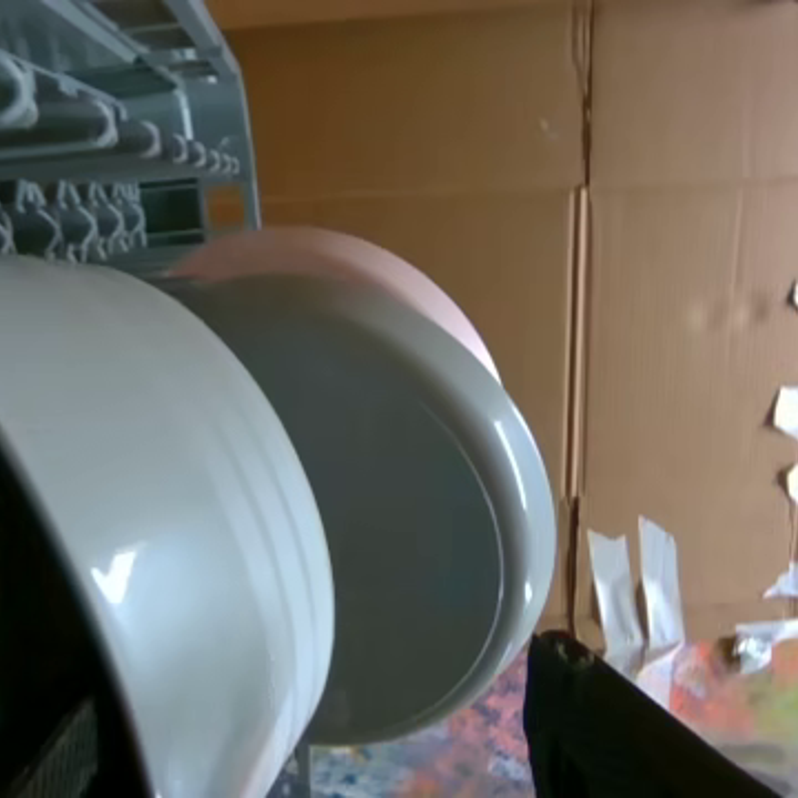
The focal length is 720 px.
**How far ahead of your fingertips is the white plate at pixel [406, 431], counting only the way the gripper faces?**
12.1 centimeters.

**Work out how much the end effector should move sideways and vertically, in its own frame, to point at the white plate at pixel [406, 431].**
Right: 1.8 centimeters, down: 3.1 centimeters.

